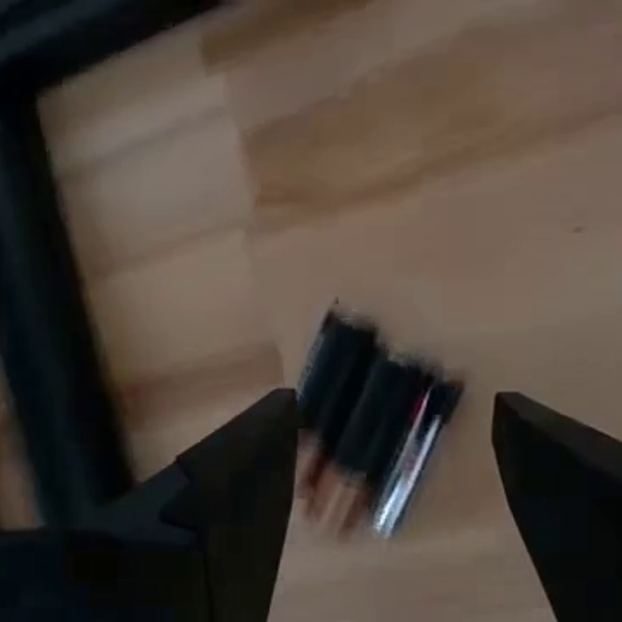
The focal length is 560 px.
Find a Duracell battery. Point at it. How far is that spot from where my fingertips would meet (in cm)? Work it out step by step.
Where the fingertips would meet: at (394, 414), depth ≈ 11.0 cm
Duracell battery: at (398, 380), depth ≈ 14.5 cm
Forward = object depth − fingertip depth = 14.5 − 11.0 = 3.5 cm
Right of the fingertips ≈ 0.4 cm
Down from the fingertips ≈ -0.2 cm
Total distance = √(forward² + right² + down²) = √(3.5² + 0.4² + (-0.2)²) = 3.5 cm
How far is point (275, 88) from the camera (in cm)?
15.3
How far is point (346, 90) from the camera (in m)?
0.149
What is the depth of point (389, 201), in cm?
14.7
